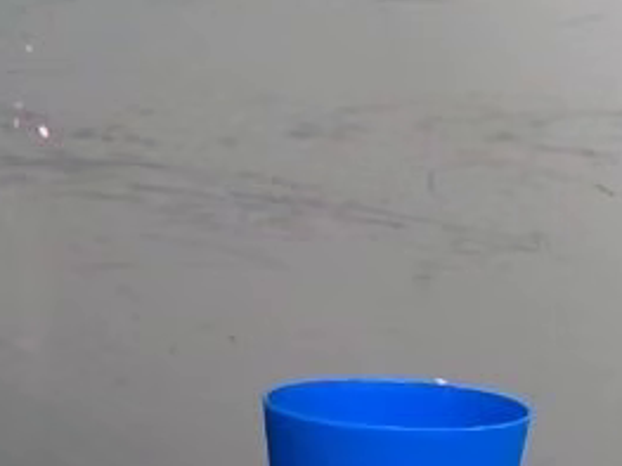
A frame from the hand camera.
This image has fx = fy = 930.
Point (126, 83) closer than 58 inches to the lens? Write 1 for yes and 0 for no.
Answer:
1
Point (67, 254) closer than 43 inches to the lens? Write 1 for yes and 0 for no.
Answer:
1
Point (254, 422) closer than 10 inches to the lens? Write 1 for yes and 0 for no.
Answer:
0
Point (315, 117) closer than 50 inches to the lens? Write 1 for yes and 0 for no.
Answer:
1
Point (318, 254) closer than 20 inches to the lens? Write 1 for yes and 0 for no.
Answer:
0
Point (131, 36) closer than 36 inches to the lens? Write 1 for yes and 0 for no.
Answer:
1
